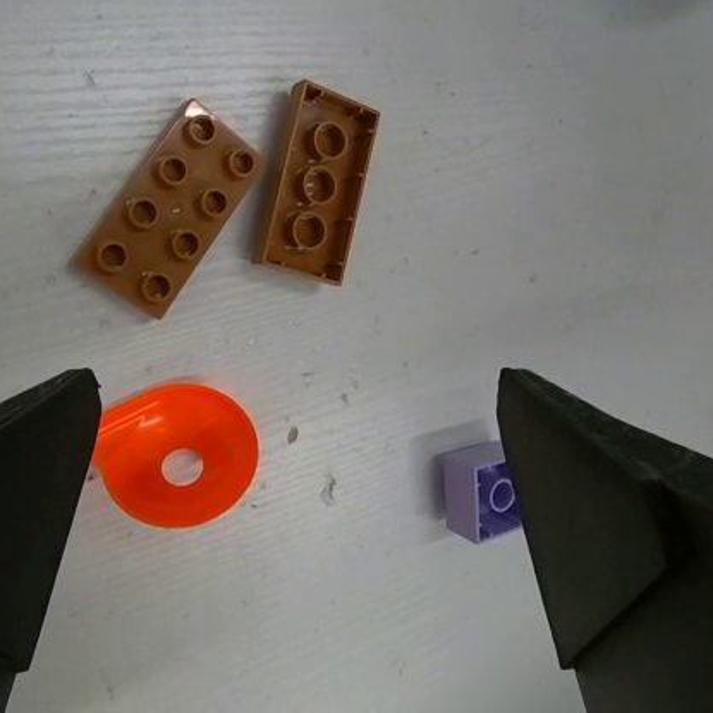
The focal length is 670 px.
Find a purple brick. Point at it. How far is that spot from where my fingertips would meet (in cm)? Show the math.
Where the fingertips would meet: at (292, 383), depth ≈ 14.9 cm
Purple brick: at (480, 497), depth ≈ 26.5 cm
Ahead = object depth - fingertip depth = 26.5 - 14.9 = 11.6 cm
Right of the fingertips ≈ 6.9 cm
Down from the fingertips ≈ 5.8 cm
Distance = √(ahead² + right² + down²) = √(11.6² + 6.9² + 5.8²) = 14.7 cm
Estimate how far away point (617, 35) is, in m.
0.31
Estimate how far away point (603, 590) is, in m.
0.10
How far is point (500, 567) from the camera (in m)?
0.30
